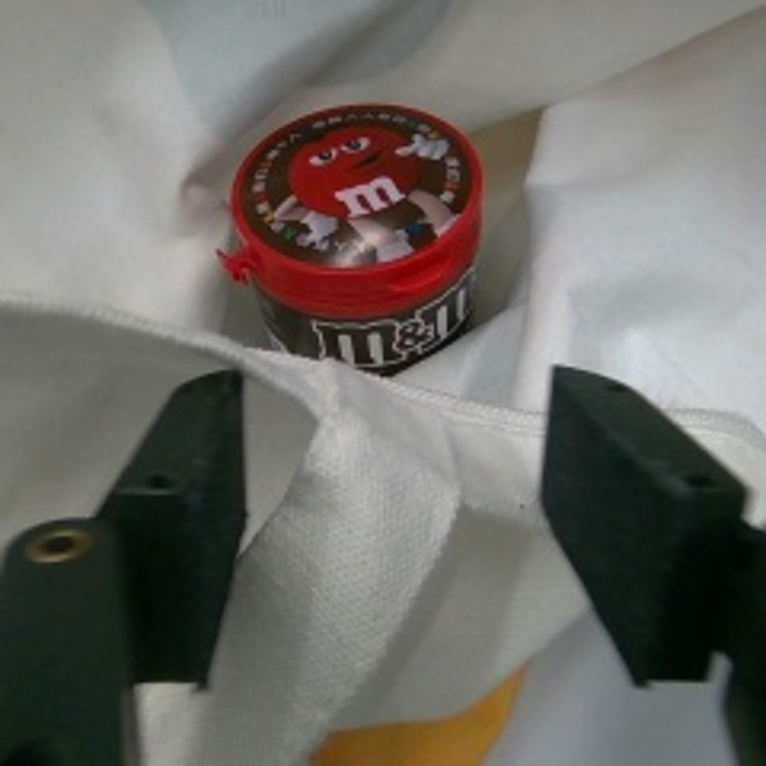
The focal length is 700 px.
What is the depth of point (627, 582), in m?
0.079
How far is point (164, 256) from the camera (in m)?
0.196
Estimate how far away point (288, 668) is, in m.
0.088
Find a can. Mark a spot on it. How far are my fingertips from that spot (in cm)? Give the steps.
Where the fingertips would meet: at (382, 428), depth ≈ 11.4 cm
Can: at (359, 183), depth ≈ 17.1 cm
Forward = object depth − fingertip depth = 17.1 − 11.4 = 5.7 cm
Right of the fingertips ≈ -0.1 cm
Down from the fingertips ≈ -5.7 cm
Distance = √(forward² + right² + down²) = √(5.7² + (-0.1)² + (-5.7)²) = 8.1 cm
